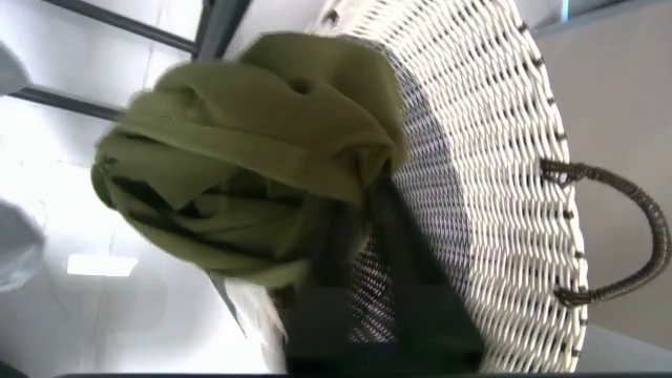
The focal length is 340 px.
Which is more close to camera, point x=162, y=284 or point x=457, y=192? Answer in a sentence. Point x=457, y=192 is in front.
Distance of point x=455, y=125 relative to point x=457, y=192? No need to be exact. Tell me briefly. 9 cm or so.
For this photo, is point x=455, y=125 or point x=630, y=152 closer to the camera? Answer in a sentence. Point x=455, y=125 is the nearer one.
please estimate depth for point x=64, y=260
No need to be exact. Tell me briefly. 50 cm.
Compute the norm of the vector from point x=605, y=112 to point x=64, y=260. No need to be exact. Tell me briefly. Looks like 114 cm.
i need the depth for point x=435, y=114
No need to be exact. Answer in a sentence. Its depth is about 42 cm.
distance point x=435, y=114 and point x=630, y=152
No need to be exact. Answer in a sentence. It's about 65 cm.
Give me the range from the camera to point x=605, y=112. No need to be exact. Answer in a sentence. Its depth is about 81 cm.
